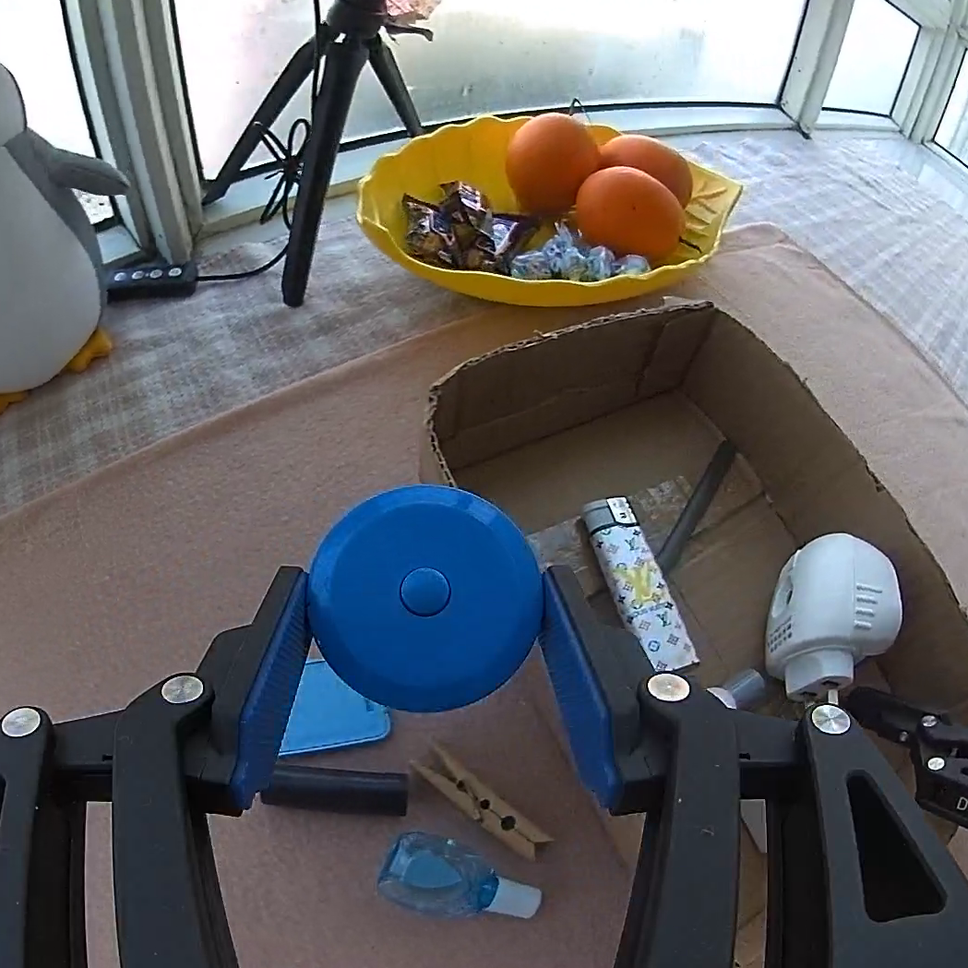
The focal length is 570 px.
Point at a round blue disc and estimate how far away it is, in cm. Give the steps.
Location: (424, 587)
Opposite edges: (308, 598), (542, 598)
Span in pixels = 542 - 308 = 234 px
Actual span: about 4.5 cm
Distance = focal length * actual span / span in pixels = 570 * 4.5 / 234 = 11.0 cm
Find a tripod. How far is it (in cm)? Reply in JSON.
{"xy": [346, 37], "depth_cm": 26.3}
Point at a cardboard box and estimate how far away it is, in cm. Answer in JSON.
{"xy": [618, 404], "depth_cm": 27.8}
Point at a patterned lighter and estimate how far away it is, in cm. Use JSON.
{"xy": [639, 587], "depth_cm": 20.2}
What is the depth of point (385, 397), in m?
0.288
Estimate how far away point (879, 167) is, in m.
0.645
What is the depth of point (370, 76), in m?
0.379
